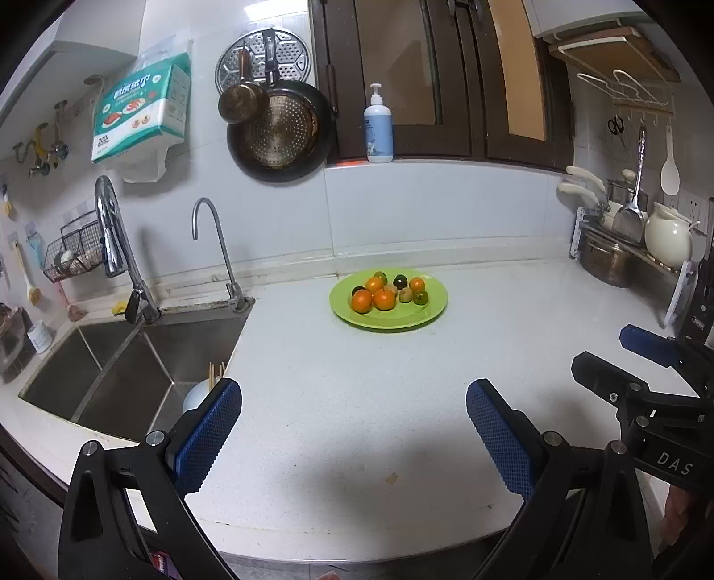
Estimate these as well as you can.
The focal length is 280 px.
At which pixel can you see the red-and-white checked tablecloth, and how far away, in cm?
I can't spot any red-and-white checked tablecloth.

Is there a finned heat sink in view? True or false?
false

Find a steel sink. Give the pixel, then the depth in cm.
(134, 357), 50.4 cm

